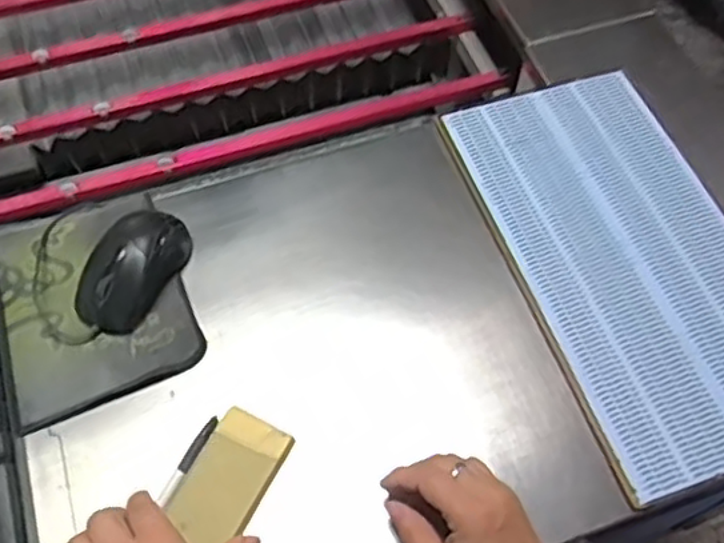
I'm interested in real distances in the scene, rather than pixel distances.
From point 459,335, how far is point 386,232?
4.70 inches

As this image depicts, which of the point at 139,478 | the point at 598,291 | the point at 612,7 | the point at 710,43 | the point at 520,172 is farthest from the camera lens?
the point at 710,43

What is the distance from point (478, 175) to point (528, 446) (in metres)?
0.243

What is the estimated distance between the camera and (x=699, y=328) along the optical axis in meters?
0.579

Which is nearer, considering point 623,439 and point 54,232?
point 623,439

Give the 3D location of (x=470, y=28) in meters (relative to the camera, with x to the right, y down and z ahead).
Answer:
(0.135, -0.298, 0.945)

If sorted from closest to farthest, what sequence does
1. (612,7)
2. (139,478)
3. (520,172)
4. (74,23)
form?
(139,478)
(520,172)
(612,7)
(74,23)

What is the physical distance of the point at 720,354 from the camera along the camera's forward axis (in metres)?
0.568

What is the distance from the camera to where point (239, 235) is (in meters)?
0.642

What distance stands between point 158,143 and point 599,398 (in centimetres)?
76.6

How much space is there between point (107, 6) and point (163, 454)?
87.5 centimetres

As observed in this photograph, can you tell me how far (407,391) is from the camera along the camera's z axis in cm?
57.5

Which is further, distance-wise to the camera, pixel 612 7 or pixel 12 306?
pixel 612 7

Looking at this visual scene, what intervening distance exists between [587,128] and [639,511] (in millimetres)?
346

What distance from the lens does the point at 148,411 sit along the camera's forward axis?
0.550m

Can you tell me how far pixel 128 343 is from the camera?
0.579 m

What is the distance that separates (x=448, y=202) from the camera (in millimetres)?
655

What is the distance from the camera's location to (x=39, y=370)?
56.9 centimetres

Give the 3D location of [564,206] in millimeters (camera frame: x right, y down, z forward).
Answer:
(173, -54, 641)

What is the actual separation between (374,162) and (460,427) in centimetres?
25.8

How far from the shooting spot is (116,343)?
0.579m

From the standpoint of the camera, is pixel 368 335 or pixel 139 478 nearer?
pixel 139 478

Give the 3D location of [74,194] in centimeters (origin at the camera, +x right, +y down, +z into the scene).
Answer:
(-29.1, -7.6, 77.6)
